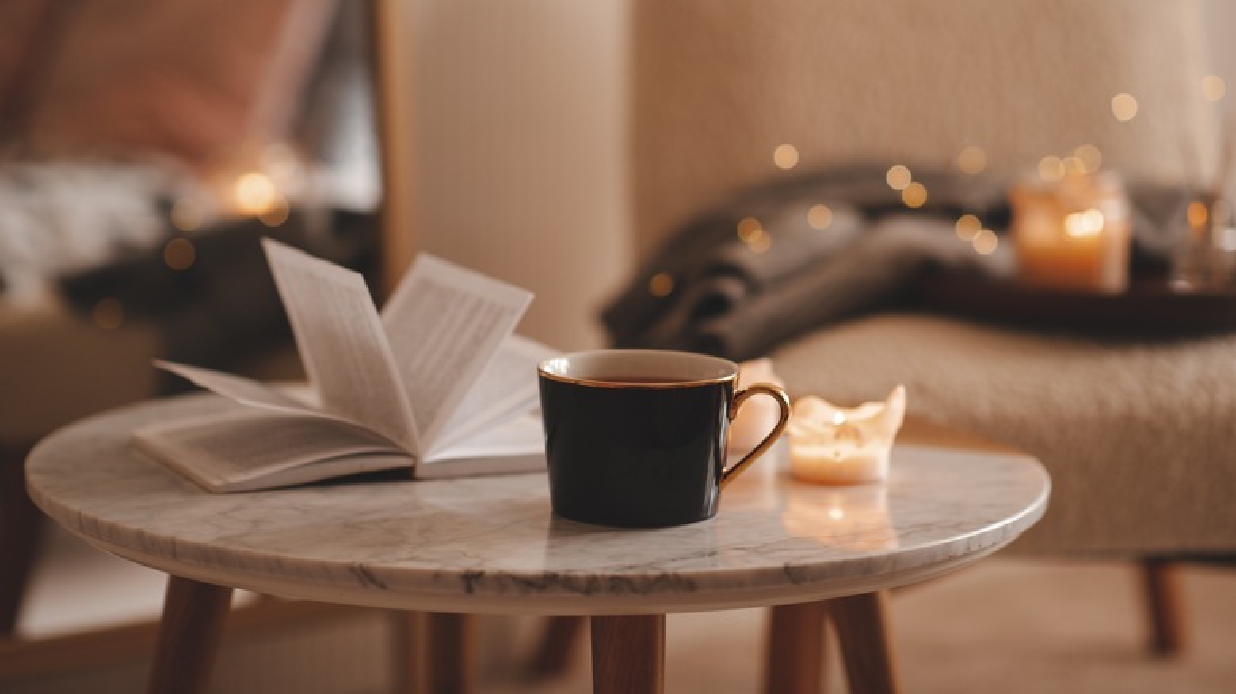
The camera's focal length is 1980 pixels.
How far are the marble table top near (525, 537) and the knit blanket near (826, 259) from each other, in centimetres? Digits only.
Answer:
70.0
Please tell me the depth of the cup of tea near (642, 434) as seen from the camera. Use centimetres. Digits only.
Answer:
94.6
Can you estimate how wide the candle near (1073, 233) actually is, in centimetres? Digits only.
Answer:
10.3
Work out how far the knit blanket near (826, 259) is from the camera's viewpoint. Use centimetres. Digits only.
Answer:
158.6
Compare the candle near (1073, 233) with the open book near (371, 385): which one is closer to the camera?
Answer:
open book
